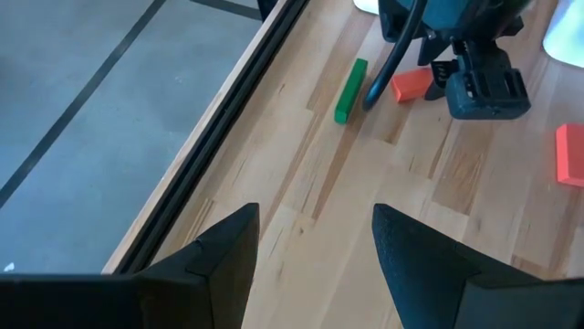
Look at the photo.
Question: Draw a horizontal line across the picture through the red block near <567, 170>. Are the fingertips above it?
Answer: No.

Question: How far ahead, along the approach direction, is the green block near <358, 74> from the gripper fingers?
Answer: Around 260 millimeters to go.

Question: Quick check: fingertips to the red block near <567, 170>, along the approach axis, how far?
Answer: 171 millimeters from the fingertips.

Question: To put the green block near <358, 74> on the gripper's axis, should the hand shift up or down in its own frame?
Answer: Move the gripper up.

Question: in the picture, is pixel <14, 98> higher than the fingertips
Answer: Yes.

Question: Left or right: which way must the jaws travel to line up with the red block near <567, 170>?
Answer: Confirmed: right.

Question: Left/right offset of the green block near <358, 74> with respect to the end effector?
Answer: 63 millimeters to the right.

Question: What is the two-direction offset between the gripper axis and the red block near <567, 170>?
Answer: Move 255 millimeters to the right and 45 millimeters down.

